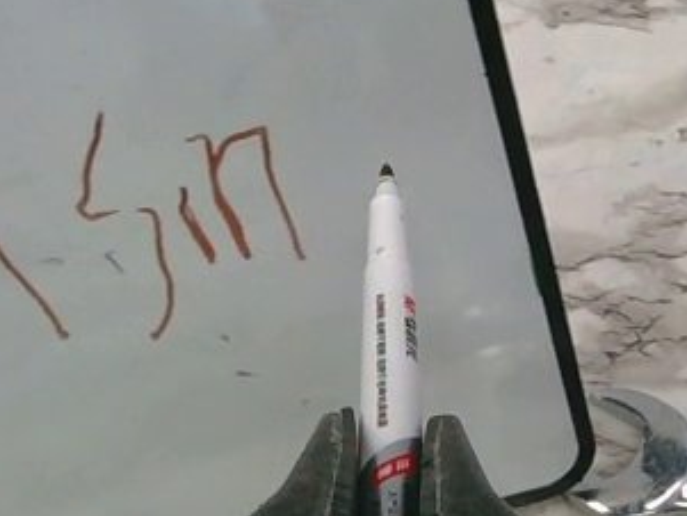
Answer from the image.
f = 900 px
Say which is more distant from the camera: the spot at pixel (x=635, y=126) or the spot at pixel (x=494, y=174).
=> The spot at pixel (x=635, y=126), by depth.
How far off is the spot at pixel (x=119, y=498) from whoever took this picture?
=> 27.7 centimetres, roughly.
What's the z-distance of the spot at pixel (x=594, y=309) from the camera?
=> Somewhere near 33.4 centimetres.
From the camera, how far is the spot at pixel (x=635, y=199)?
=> The camera is 35.4 centimetres from the spot at pixel (x=635, y=199).
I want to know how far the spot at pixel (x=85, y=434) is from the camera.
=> 26.3 centimetres, roughly.
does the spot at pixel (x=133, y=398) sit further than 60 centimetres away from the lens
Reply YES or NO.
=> NO
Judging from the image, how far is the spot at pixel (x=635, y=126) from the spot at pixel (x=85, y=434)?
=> It's about 25.0 centimetres.
